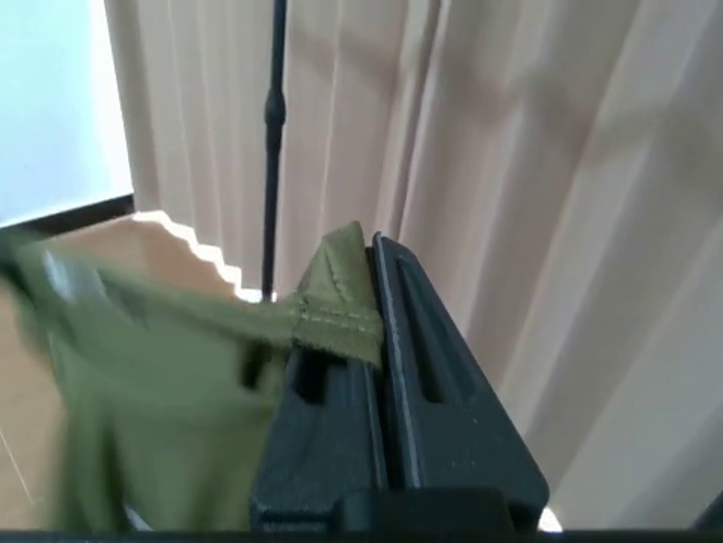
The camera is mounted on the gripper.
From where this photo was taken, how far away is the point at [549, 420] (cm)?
About 97 centimetres from the camera.
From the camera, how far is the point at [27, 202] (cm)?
That's 166 centimetres.
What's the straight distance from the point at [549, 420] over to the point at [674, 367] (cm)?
About 27 centimetres, straight-line.
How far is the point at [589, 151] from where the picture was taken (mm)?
701 millimetres from the camera.
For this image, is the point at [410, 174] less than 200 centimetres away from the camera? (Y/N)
Y.
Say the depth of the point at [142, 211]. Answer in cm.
Maybe 175 centimetres.
